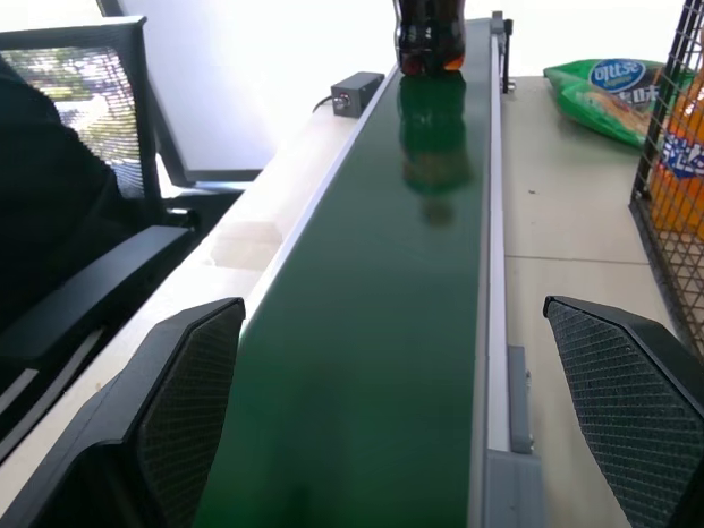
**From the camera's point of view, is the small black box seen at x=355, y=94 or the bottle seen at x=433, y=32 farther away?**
the small black box

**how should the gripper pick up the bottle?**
grip it gently around its sides, keeping it upright

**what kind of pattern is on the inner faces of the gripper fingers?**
a fine textured grid

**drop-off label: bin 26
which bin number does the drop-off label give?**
the label says bin 26.

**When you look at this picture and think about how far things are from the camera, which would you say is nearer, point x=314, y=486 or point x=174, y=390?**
point x=174, y=390

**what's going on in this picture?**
a gripper is open over a green conveyor belt with a dark bottle at the far end, snack bags off to the right and an office chair on the left.

